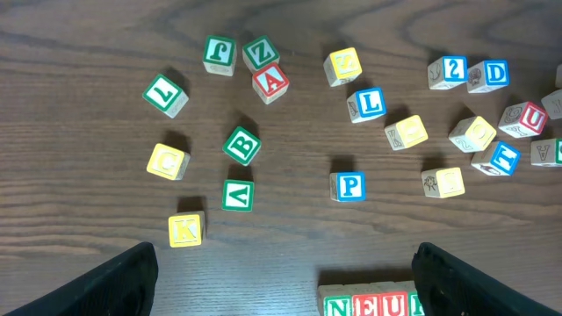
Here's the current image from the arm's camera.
How far into the scene is point column 186, row 219, counting from the camera in cm?
Answer:
28.1
how far point column 132, row 25 from point column 158, row 213
Answer in cm.
Answer:
21.3
Q: distance between point column 196, row 275 and point column 483, row 232 in cm?
Answer:
34.3
I'd like the distance from the camera to point column 483, row 232. Answer in cm.
Answer:
34.6
please estimate depth for point column 196, row 275
Answer in cm.
Answer:
30.8
How much is the distance from point column 26, row 70 to point column 186, row 219 in cm?
Answer:
23.8
Tell me how far into the scene point column 250, row 61 sits, measured from the camera. Answer in cm.
Answer:
29.9
Estimate the camera's range to point column 158, row 213. Answer in cm.
Answer:
30.8
